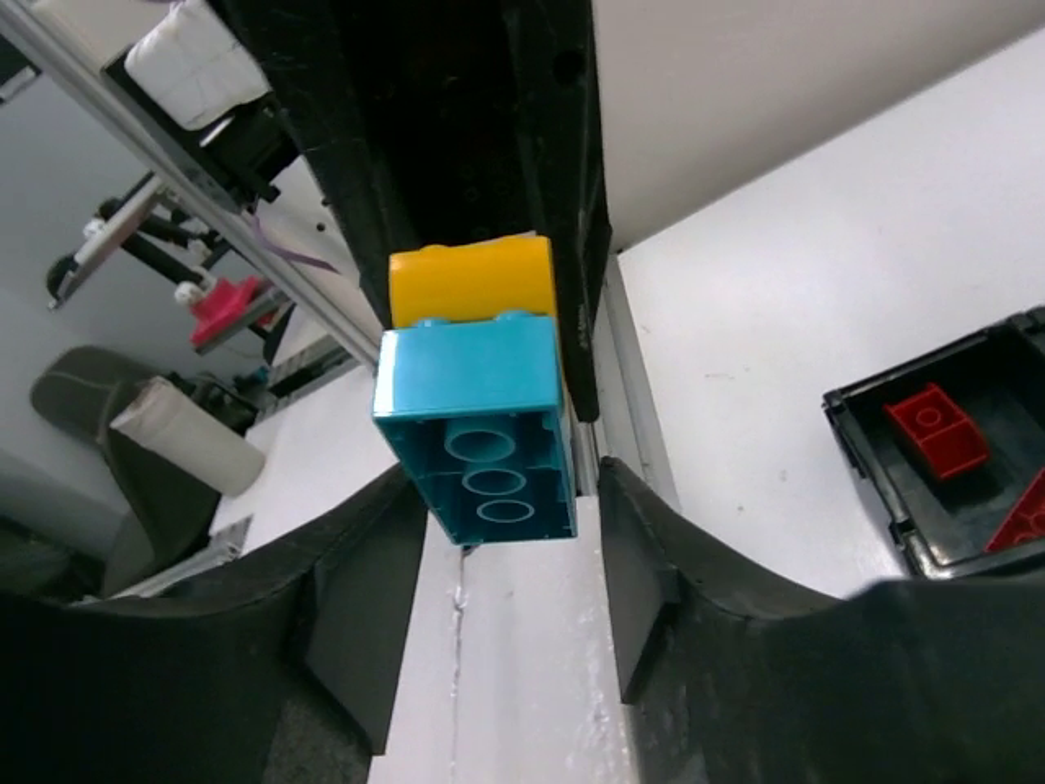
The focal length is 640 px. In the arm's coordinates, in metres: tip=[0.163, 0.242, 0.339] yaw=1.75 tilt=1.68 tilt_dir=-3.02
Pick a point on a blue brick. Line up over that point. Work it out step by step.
Blue brick: at (469, 392)
Going straight down, the gripper lands at: (511, 469)
Error right in the image ~ 0.017 m (measured parallel to the ground, though from here the point appears left of the landing spot)
Error up in the image ~ -0.019 m (measured parallel to the ground, though from here the point appears above the landing spot)
Image right, in the arm's axes = (cos(yaw), sin(yaw)) = (cos(1.75), sin(1.75)) = (-0.178, 0.984)
Image up, in the arm's axes = (-sin(yaw), cos(yaw)) = (-0.984, -0.178)
Move = error right * image right + error up * image up = 0.017 * (-0.178, 0.984) + (-0.019) * (-0.984, -0.178) = (0.016, 0.020) m
New position = tip + move = (0.163, 0.242) + (0.016, 0.020) = (0.179, 0.262) m
Distance to move = sqrt(0.016**2 + 0.020**2) = 0.026 m
Lined up to begin with (within 0.02 m)? 0.026 >= 0.02, so no
